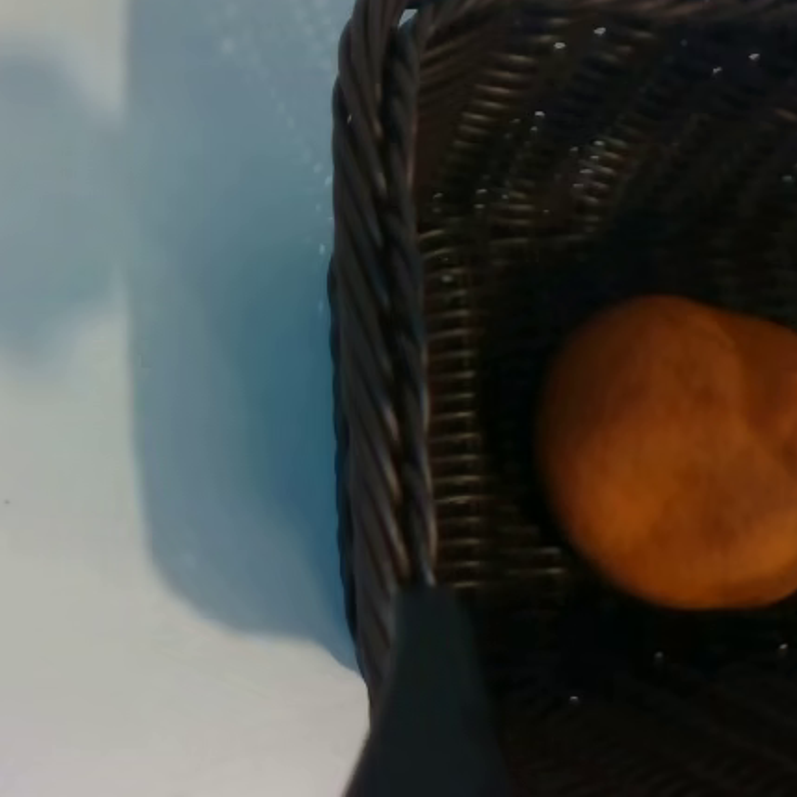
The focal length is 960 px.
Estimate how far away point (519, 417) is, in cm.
28.6
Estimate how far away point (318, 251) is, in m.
0.290
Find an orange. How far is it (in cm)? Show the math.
Location: (692, 452)
Edges: (701, 303), (701, 608)
Size in the image = 608 - 303 = 305 px
Actual size ≈ 7.8 cm
Depth = focal length · actual size / size in the image = 960 · 7.8 / 305 = 24.6 cm
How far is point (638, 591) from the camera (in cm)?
25.2
